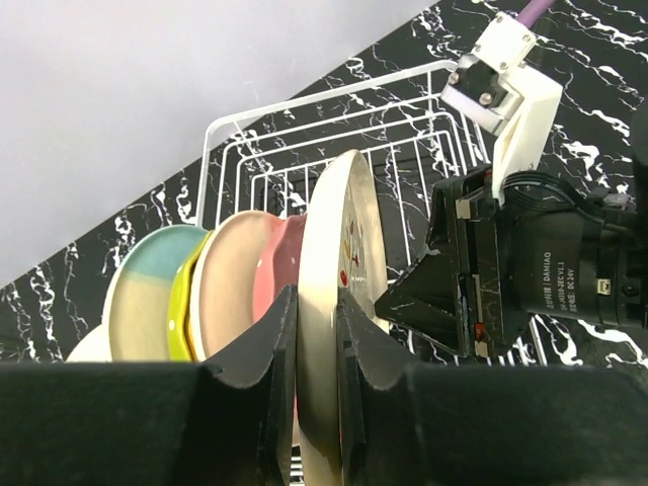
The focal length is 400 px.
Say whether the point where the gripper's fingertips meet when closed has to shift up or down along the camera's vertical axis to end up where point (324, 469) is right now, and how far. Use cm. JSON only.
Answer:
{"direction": "down", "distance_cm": 4.7}

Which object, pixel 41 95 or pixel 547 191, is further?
pixel 41 95

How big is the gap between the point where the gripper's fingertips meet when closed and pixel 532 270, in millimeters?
110

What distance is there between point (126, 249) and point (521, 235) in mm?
572

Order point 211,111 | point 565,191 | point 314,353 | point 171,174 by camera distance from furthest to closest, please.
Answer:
point 171,174
point 211,111
point 565,191
point 314,353

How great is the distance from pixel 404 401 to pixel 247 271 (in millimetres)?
300

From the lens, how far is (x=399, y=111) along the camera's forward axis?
0.566 metres

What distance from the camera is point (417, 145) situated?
0.532 m

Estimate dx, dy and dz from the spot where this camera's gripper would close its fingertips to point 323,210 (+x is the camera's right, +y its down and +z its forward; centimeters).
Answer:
(0.1, -3.3, 0.1)

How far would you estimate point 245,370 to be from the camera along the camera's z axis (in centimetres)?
7.2

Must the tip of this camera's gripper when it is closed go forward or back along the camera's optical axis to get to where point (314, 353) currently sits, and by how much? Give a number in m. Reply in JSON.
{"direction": "back", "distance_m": 0.027}

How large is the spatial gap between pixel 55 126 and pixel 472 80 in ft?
1.711

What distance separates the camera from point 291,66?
59.9 centimetres

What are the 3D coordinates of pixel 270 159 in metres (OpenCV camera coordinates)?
(-0.082, -0.132, 0.596)

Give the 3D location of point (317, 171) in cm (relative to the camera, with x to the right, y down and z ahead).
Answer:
(-1.1, -10.7, 56.1)

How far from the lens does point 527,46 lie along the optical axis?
168 mm

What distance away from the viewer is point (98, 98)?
0.496 metres

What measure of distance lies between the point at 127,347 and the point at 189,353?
0.055 m

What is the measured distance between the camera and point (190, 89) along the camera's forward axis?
0.549 m

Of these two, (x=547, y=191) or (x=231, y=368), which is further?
(x=547, y=191)

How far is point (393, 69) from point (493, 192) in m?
0.480

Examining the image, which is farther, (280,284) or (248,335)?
(280,284)

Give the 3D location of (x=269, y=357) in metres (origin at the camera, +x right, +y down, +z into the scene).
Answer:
(-0.011, 0.023, 0.081)

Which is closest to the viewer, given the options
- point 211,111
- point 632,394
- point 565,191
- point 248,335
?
point 632,394

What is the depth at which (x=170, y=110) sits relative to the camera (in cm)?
55.8

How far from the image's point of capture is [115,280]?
0.309 m

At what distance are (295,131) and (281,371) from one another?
56.4 centimetres
